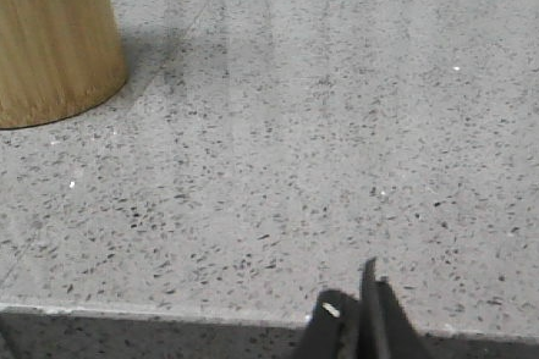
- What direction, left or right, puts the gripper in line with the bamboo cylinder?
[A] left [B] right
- [A] left
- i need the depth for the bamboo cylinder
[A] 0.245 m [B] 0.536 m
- [A] 0.245 m
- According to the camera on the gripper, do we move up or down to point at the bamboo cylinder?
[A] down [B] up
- [B] up
